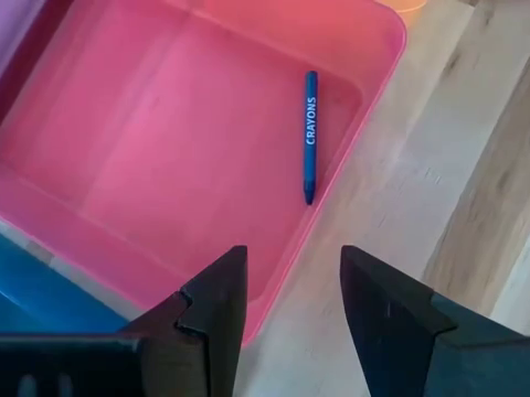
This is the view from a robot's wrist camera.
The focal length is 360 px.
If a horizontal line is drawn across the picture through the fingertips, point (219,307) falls below it.
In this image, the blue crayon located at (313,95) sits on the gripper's right.
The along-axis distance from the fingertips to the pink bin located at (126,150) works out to 15.4 cm.
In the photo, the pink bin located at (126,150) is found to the left of the gripper.
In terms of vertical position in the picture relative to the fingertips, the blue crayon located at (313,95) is further up.
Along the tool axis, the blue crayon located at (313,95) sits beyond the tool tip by 14.4 cm.
